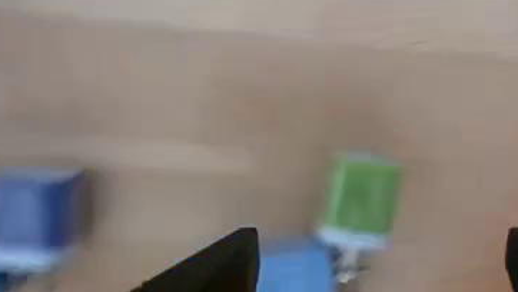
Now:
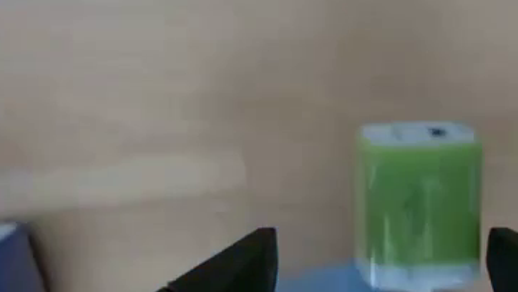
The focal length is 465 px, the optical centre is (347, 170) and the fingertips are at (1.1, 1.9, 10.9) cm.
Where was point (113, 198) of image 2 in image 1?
[158, 164]
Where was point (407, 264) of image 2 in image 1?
[348, 229]
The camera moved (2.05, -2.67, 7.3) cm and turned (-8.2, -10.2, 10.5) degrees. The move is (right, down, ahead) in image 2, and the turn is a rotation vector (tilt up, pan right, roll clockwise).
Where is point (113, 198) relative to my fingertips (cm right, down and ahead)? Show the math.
Match in image 1: (158, 164)
Lens distortion: small
With the camera's turn undone = (158, 164) rotated by (8.2, 10.2, -10.5) degrees = (244, 125)
Parallax in x = 244 - 113 = 131 px
Pixels from centre = 244 - 347 = -103 px
Depth = (focal length · move right - pixels from centre · move ahead) / parallax = (465 · 2.05 - (-103) · 7.3) / 131 = (953.25 - (-751.9)) / 131 = 1705.15 / 131 = 13.0 cm
Right of the camera = (x - centre x) · depth / focal length = (113 - 347) · 13.0 / 465 = -6.5 cm
Down from the camera = (y - centre y) · depth / focal length = (198 - 170) · 13.0 / 465 = 0.8 cm
Offset = (right, down, depth) - fingertips = (-6.5, 0.8, 13.0) - (1.1, 1.9, 10.9) = (-7.6, -1.1, 2.1) cm
Would the fingertips close on that exact spot? no
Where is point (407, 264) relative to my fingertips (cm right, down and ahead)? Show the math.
Match in image 1: (348, 229)
Lens distortion: small
With the camera's turn undone = (348, 229) rotated by (8.2, 10.2, -10.5) degrees = (436, 154)
Parallax in y = 154 - 264 = -110 px
Pixels from centre = 154 - 170 = -16 px
Depth = (focal length · move down - pixels from centre · move ahead) / parallax = (465 · (-2.67) - (-16) · 7.3) / (-110) = (-1241.55 - (-116.8)) / (-110) = -1124.75 / (-110) = 10.2 cm
Right of the camera = (x - centre x) · depth / focal length = (407 - 347) · 10.2 / 465 = 1.3 cm
Down from the camera = (y - centre y) · depth / focal length = (264 - 170) · 10.2 / 465 = 2.1 cm
Offset = (right, down, depth) - fingertips = (1.3, 2.1, 10.2) - (1.1, 1.9, 10.9) = (0.2, 0.2, -0.7) cm
Would the fingertips close on that exact spot? yes
